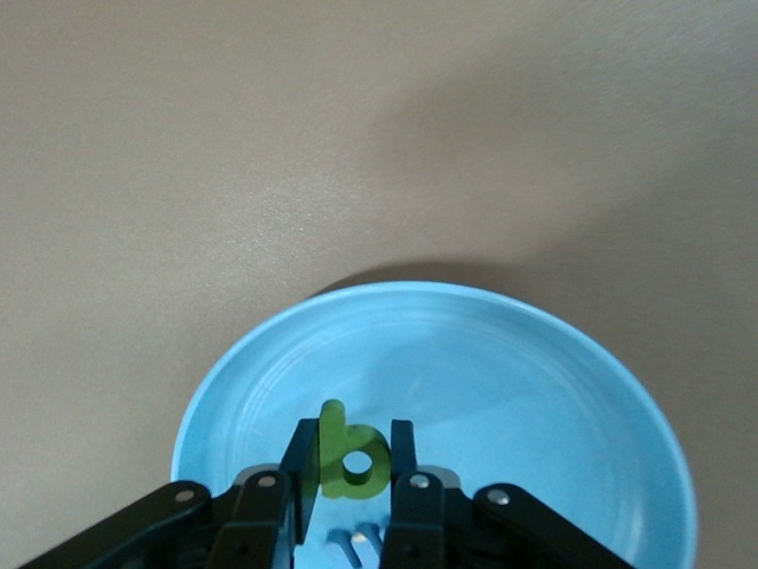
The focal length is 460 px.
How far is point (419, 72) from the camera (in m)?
0.16
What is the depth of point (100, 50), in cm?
17.7
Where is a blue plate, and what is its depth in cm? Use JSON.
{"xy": [512, 397], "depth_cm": 18.0}
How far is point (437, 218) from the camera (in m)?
0.17
